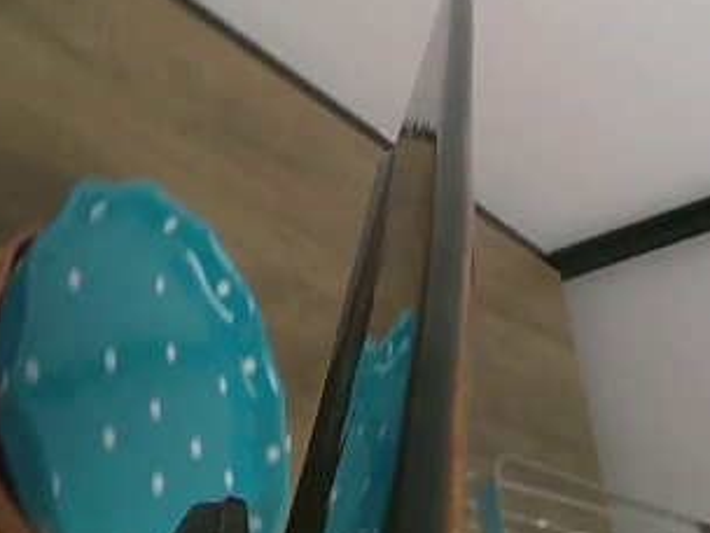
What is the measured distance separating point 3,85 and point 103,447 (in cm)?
20.4

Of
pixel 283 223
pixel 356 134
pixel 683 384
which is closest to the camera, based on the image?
pixel 283 223

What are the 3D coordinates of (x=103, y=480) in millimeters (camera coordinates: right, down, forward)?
(-101, 85, 366)

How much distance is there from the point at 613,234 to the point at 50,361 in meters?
0.821

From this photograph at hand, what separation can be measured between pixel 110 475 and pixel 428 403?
0.327 m

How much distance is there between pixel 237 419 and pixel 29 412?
151mm

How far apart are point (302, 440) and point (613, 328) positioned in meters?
0.584

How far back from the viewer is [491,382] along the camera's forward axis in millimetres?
812

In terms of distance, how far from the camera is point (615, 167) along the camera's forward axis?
940 mm

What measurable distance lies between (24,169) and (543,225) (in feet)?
2.278

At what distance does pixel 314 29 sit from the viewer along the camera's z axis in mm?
698

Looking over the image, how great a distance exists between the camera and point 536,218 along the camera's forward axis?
101.6cm

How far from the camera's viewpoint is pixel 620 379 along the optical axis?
1.026 metres

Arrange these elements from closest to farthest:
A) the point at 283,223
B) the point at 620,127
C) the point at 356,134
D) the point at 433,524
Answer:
the point at 433,524 → the point at 283,223 → the point at 356,134 → the point at 620,127

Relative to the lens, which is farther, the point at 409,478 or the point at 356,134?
the point at 356,134

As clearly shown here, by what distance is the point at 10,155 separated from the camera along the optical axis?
1.468 feet

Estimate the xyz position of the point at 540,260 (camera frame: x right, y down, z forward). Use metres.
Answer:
(0.201, -0.007, 1.011)

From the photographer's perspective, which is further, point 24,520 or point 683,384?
point 683,384

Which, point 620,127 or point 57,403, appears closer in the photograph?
point 57,403

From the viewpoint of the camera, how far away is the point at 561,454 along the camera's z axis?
884mm

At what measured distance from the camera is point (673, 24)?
2.439 ft

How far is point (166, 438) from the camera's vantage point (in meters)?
0.413

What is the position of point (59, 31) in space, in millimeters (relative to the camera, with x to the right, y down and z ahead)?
(-168, -133, 505)
